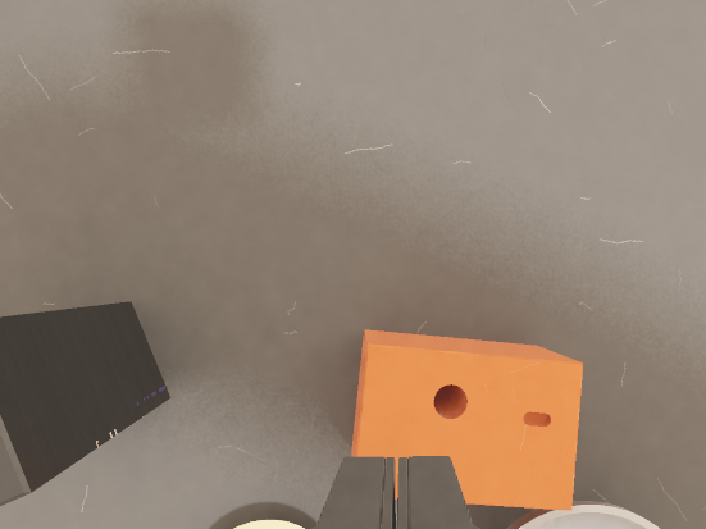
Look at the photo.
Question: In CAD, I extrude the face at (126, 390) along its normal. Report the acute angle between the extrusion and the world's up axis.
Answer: 90°

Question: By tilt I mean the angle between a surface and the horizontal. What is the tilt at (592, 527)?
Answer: 42°

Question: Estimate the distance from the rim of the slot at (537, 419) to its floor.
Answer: 0.4 cm

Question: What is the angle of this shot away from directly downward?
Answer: 1°

